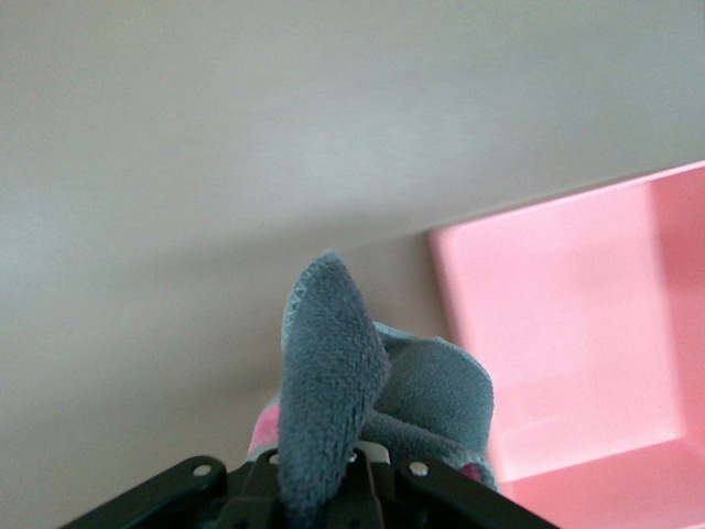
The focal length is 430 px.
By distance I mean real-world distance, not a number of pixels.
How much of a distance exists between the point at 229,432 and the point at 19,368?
0.745ft

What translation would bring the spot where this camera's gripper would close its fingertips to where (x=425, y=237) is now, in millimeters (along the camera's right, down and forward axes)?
(82, -89, 266)

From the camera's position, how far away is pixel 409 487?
104mm

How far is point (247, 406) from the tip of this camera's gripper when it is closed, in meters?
0.321

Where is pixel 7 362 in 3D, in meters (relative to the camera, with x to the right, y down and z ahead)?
(-0.361, 0.099, 0.438)

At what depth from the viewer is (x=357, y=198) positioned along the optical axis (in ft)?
1.387

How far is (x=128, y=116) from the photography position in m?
0.404

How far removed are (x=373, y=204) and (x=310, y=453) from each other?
339mm

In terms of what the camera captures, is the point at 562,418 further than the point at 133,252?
Yes

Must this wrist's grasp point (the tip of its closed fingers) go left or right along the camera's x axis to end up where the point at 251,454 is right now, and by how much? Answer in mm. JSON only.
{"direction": "left", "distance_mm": 21}

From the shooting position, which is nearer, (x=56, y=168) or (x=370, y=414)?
(x=370, y=414)

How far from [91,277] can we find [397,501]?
426 millimetres

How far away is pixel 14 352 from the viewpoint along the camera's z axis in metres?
0.437

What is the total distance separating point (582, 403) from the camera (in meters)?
0.465

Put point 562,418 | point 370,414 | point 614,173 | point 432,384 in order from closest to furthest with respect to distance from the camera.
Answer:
1. point 370,414
2. point 432,384
3. point 614,173
4. point 562,418

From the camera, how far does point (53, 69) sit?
396mm

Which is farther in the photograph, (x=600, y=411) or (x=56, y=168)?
(x=600, y=411)

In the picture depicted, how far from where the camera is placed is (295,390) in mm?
116

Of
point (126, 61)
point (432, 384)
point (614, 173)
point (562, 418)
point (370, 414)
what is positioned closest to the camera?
point (370, 414)

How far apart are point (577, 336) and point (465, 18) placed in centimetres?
34.1

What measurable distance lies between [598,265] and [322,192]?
295 mm

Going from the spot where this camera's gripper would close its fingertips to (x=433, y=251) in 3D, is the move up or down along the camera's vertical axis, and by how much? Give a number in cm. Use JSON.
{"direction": "up", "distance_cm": 7.4}

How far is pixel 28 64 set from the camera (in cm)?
39.4

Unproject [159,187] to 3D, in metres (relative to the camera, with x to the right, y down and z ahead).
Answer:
(-0.192, -0.077, 0.416)

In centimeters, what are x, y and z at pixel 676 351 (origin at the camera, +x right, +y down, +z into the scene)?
(34.5, 9.1, 45.3)

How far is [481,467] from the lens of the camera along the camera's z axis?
150 millimetres

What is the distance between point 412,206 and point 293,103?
0.152m
